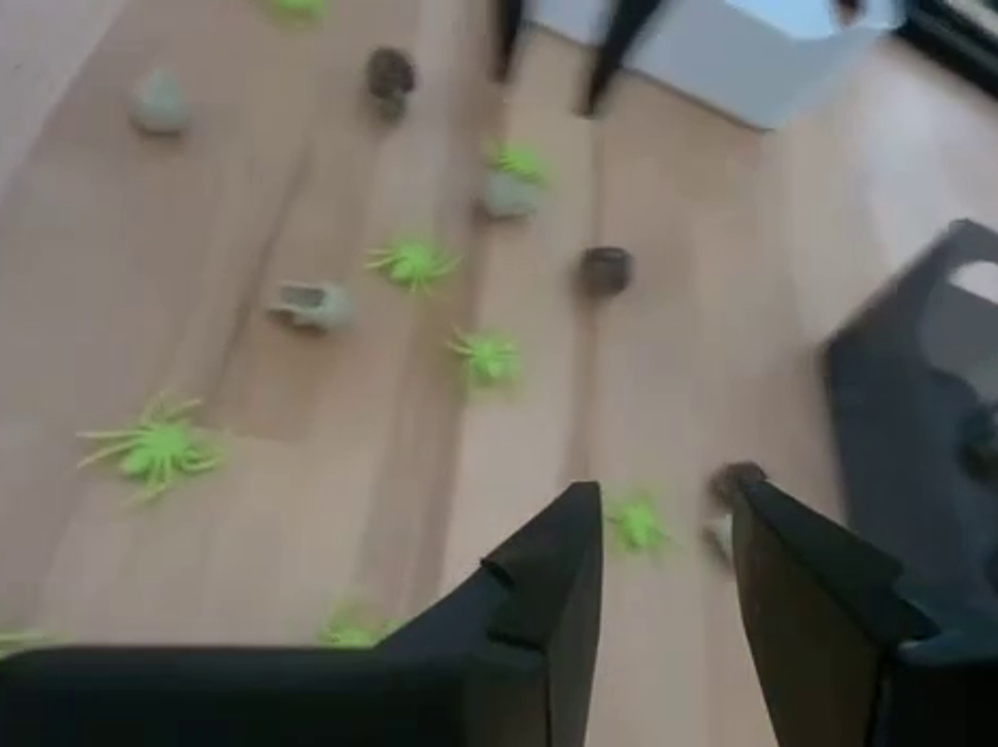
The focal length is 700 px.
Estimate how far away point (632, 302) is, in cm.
29.3
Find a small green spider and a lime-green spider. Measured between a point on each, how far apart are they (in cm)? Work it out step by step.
Small green spider: at (414, 264), depth ≈ 24.7 cm
Lime-green spider: at (163, 448), depth ≈ 18.4 cm
Difference across the image ≈ 7.9 cm
Depth difference = 24.7 - 18.4 = 6.3 cm
Distance = sqrt(difference across the image^2 + depth difference^2) = sqrt(7.9^2 + 6.3^2) = 10.1 cm
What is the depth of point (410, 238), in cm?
25.4
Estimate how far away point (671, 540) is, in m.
0.25
